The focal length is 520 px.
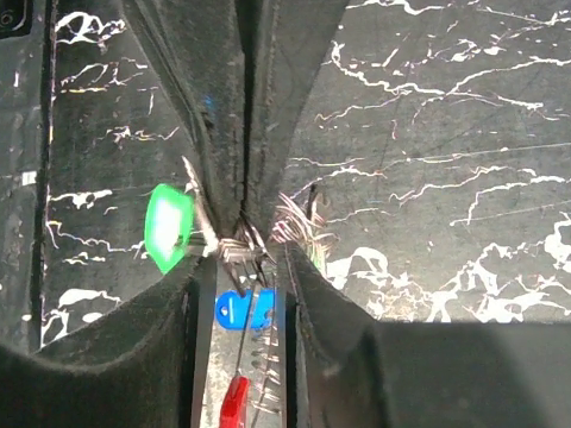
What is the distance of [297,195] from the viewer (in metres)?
0.32

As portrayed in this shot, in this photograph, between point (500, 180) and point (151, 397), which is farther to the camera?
point (500, 180)

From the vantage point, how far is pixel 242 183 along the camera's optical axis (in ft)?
0.43

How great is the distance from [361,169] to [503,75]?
0.11 meters

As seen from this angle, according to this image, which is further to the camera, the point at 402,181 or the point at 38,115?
the point at 38,115

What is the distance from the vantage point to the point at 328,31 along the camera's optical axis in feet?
0.35

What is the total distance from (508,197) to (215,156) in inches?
9.62

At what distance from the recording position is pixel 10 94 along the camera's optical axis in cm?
36.2

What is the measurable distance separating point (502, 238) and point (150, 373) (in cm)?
27.8

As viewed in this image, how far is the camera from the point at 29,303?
1.061 feet

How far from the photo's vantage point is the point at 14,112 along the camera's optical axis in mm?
358

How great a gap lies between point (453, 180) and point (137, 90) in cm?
21.8

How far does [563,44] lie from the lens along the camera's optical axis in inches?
13.14

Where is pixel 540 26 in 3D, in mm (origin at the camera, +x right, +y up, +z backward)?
(169, 124, -338)

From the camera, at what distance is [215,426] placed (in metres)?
0.29

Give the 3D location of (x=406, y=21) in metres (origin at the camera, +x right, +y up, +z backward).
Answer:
(0.082, 0.131, -0.347)

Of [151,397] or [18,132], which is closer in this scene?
[151,397]

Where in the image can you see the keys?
(168,227)
